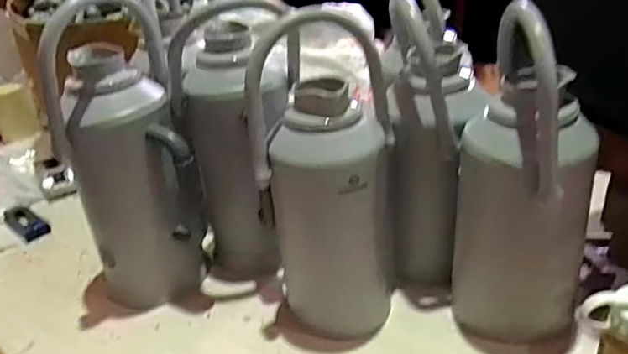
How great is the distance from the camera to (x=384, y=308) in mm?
818

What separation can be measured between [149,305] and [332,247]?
337 millimetres

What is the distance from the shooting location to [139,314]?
0.891 metres

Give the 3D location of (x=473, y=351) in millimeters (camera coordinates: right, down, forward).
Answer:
(216, 236, 760)

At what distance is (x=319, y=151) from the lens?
681 millimetres

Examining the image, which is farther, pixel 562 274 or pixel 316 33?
pixel 316 33

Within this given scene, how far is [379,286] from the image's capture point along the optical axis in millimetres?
779

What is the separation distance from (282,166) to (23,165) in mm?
907

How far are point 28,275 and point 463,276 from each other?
739mm

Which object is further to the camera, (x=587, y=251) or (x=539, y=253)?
(x=587, y=251)

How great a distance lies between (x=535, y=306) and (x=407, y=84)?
337mm

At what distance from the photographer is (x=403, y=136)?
2.544 feet

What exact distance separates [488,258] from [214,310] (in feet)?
1.394

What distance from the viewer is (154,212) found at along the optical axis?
0.838 m

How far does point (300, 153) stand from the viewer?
68.9 cm

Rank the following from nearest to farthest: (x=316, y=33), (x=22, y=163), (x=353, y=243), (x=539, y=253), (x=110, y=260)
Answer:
(x=539, y=253)
(x=353, y=243)
(x=110, y=260)
(x=316, y=33)
(x=22, y=163)

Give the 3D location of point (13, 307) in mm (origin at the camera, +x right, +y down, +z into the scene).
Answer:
(-491, 213, 926)

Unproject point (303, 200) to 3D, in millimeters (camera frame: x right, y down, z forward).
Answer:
(-14, 31, 729)

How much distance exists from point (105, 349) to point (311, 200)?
39.3cm

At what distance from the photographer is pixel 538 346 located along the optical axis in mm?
744

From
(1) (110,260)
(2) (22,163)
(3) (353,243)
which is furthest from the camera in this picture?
(2) (22,163)

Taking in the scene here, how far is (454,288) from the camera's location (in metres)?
0.810

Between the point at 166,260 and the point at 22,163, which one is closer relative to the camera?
the point at 166,260
